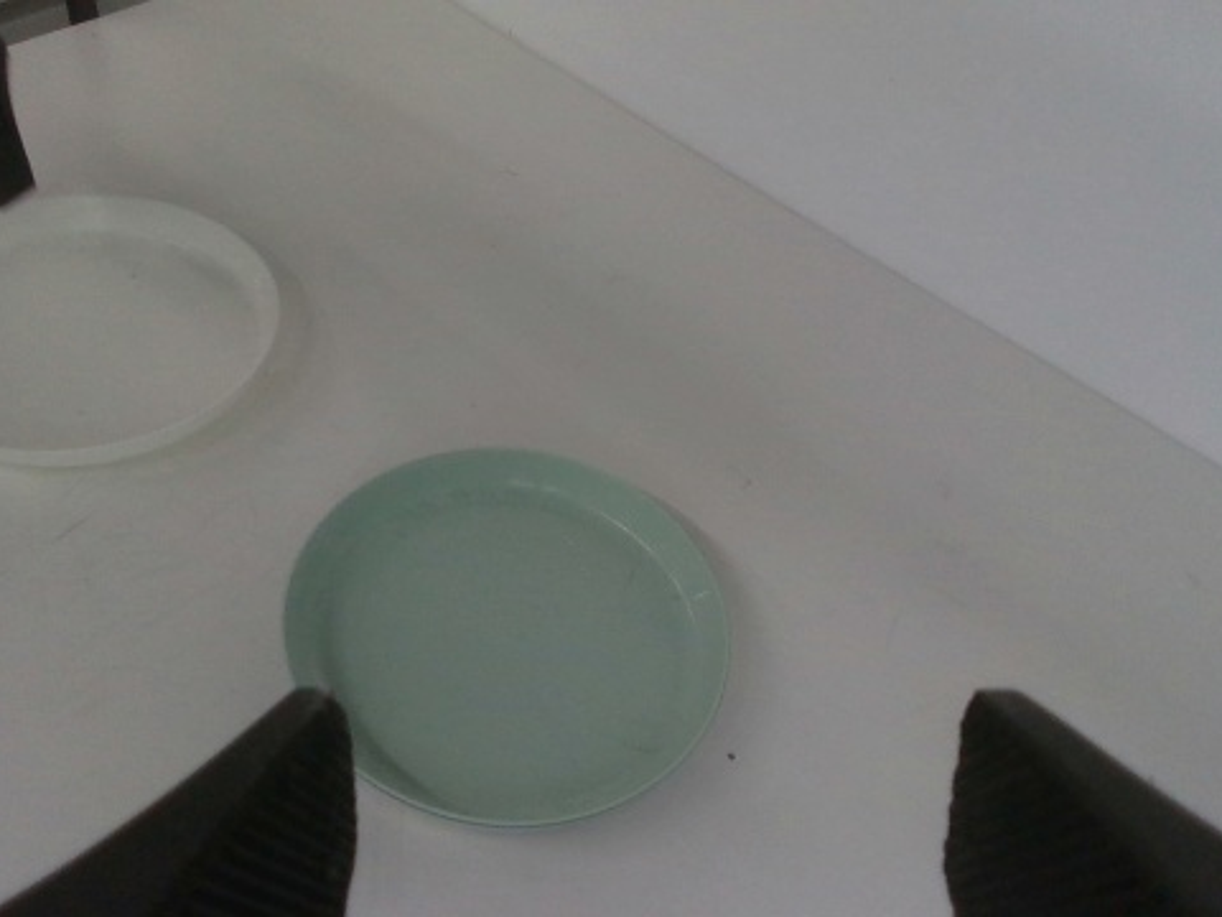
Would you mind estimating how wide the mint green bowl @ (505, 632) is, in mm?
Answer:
187 mm
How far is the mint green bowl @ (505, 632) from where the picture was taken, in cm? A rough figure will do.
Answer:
50 cm
